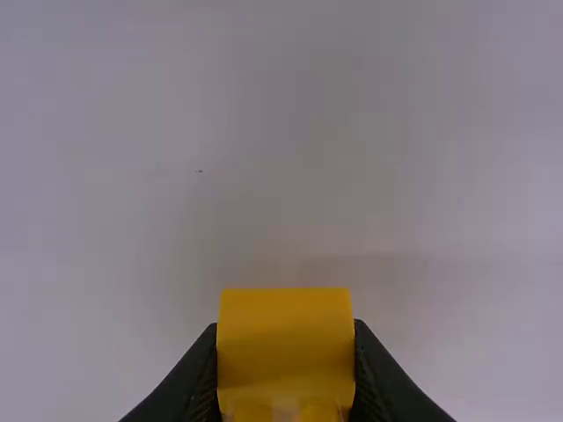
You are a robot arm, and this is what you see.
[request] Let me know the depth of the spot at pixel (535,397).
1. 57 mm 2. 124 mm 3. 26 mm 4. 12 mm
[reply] 2
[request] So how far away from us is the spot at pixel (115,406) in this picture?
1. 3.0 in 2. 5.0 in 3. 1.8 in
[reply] 2
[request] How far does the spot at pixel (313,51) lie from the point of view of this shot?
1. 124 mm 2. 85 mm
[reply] 2
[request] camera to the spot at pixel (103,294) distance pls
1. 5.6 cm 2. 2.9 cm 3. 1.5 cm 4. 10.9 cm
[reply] 4
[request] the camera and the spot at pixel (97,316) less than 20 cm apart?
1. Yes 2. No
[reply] 1
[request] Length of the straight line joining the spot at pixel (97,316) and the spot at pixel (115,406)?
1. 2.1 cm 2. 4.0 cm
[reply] 2
